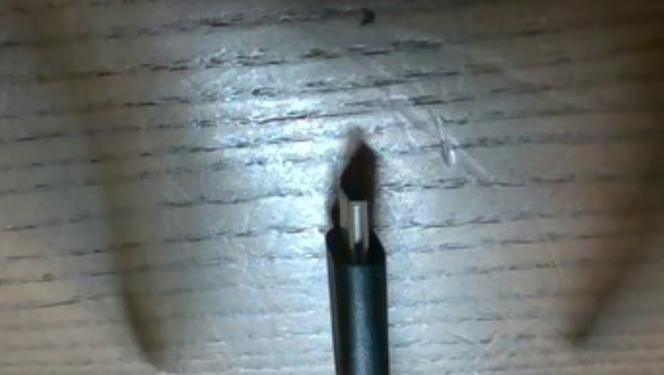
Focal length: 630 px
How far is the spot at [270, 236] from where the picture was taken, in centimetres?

Roughly 8.4cm.

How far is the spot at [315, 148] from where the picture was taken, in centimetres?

Roughly 7.5cm.

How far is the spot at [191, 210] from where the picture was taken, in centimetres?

Roughly 8.1cm.

